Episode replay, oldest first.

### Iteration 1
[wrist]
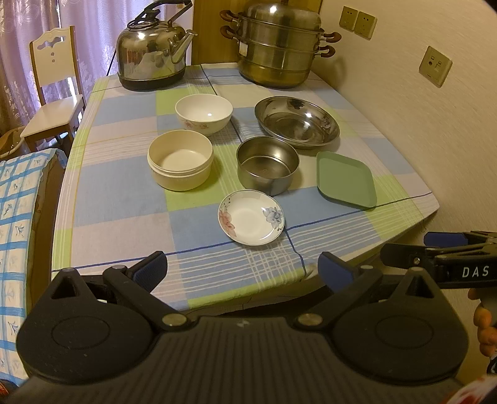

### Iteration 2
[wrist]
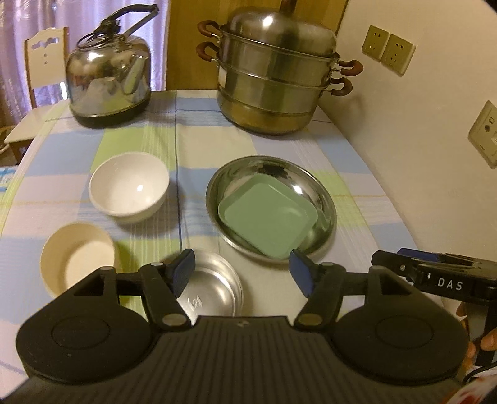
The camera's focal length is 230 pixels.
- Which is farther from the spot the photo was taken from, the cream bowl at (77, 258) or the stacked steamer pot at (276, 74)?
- the stacked steamer pot
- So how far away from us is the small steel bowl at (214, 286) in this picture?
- around 28.7 centimeters
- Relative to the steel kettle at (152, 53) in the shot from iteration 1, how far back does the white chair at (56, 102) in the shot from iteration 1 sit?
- around 61.5 centimeters
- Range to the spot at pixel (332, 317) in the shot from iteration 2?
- around 6.0 centimeters
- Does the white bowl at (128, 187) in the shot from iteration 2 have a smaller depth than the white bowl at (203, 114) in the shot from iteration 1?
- yes
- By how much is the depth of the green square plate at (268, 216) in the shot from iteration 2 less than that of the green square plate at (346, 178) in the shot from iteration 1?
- 8.3 centimeters
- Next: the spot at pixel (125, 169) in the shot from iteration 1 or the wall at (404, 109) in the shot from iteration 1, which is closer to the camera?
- the spot at pixel (125, 169) in the shot from iteration 1
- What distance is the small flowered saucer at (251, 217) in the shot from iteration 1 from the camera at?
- around 37.0 centimeters
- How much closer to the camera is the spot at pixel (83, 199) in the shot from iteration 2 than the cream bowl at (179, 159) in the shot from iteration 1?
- 10.2 centimeters
